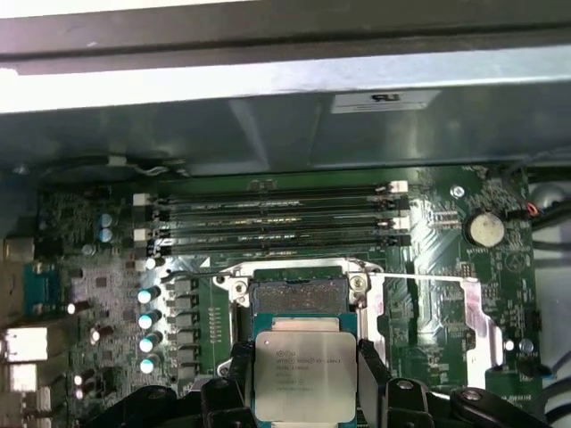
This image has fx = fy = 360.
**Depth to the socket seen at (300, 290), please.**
That's 21.1 centimetres.

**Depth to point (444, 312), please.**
That's 21.2 centimetres.

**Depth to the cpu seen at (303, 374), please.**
That's 14.6 centimetres.

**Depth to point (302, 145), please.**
That's 15.7 centimetres.

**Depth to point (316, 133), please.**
That's 13.9 centimetres.

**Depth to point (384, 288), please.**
That's 21.3 centimetres.

